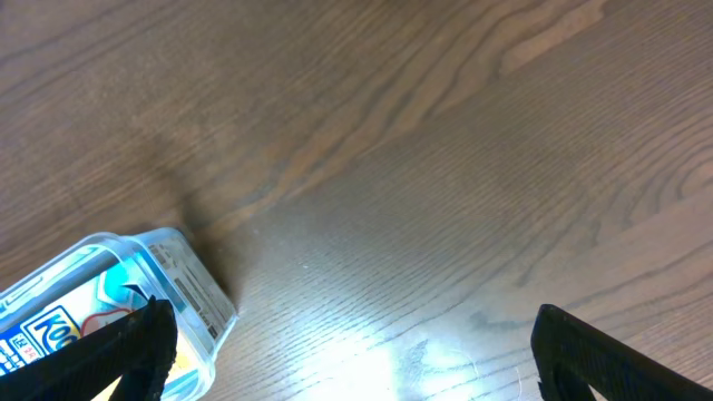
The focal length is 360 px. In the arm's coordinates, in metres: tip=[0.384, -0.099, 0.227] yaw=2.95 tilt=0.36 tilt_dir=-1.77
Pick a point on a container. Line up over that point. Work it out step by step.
Container: pixel (100, 280)
Spot straight below the gripper: (353, 220)
Offset right in the picture ≈ -0.214 m
Offset up in the picture ≈ -0.049 m
Picture right, in the arm's axes = (cos(yaw), sin(yaw)) = (cos(2.95), sin(2.95)) = (-0.982, 0.190)
Picture up, in the arm's axes = (-sin(yaw), cos(yaw)) = (-0.190, -0.982)
Move = offset right · picture right + offset up · picture up = -0.214 · (-0.982, 0.190) + (-0.049) · (-0.190, -0.982) = (0.219, 0.007) m
Goal = tip + move = (0.384, -0.099) + (0.219, 0.007) = (0.603, -0.092) m
Length of the move = √(0.219² + 0.007²) = 0.219 m
Lined up to begin with (within 0.02 m)? 0.219 ≥ 0.02, so no
